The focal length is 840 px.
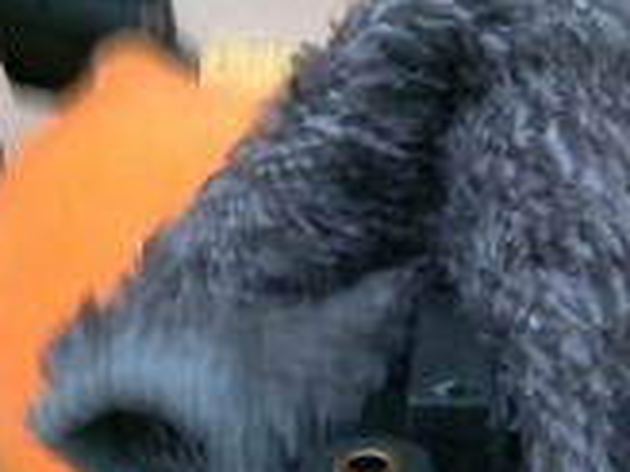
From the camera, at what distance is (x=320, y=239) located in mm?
92

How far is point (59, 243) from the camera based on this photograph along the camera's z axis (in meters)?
0.13

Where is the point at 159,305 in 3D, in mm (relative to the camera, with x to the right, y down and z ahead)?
(-16, 8, 94)

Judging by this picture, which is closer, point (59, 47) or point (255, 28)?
point (59, 47)

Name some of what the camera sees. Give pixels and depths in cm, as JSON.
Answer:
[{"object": "orange plush", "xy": [59, 232], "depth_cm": 12.8}]

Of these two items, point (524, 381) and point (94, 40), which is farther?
point (94, 40)

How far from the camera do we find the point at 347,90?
0.09m

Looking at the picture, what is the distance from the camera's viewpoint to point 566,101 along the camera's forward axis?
0.08 m

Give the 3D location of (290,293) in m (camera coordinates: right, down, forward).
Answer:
(-0.002, 0.006, 0.093)

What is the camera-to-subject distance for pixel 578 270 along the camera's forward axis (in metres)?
0.08

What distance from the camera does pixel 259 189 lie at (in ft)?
0.30

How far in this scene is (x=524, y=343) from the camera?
2.94 inches

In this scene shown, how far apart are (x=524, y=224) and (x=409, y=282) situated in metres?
0.02

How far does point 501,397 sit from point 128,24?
14.9cm

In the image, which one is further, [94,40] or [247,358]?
[94,40]

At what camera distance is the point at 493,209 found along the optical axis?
8.1 cm
